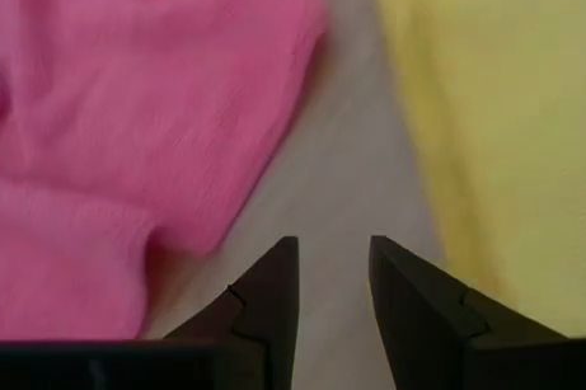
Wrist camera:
Is the pink towel seen at 87,149 close enough for the gripper's fingertips, given they can travel 10 in at most?
A) Yes
B) No
Answer:
A) Yes
For a robot that picked up the yellow towel seen at 544,41, which way would it carry it to reach the pink towel seen at 87,149, left or right in the frame?
A) right
B) left
Answer:
B) left
Measured from the yellow towel seen at 544,41, is the pink towel seen at 87,149 up or down in the camera frame?
A) up
B) down
Answer:
B) down
